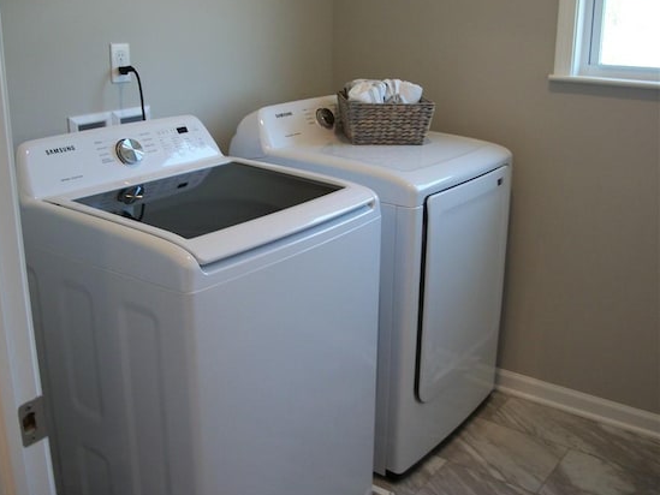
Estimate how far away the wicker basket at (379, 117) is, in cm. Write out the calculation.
Edge pixels: (336, 114), (430, 124)
True size ≈ 28.9 cm
Size in pixels = √((430 − 336)² + (124 − 114)²) = 95 px
Focal length ≈ 760 px
Distance = focal length × true size / size in pixels = 760 × 28.9 / 95 = 231.2 cm
